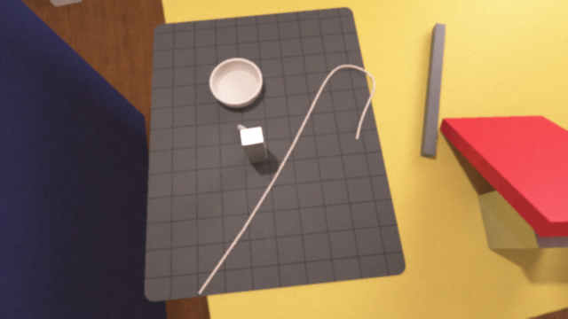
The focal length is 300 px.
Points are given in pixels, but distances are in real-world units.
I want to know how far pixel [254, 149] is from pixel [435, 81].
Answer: ~12 inches
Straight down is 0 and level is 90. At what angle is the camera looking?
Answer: ~17 deg
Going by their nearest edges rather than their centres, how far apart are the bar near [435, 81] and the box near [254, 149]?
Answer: ~9 inches
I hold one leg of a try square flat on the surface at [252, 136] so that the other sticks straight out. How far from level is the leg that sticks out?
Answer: ~90 deg
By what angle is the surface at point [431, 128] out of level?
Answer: ~1 deg
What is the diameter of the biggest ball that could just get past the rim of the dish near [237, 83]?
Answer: ~3 inches
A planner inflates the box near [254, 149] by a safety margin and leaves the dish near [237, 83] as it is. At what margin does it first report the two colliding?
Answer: ~3 inches
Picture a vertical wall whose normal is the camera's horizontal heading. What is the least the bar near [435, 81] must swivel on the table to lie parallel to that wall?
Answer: ~77 deg
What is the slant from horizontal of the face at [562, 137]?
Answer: ~39 deg
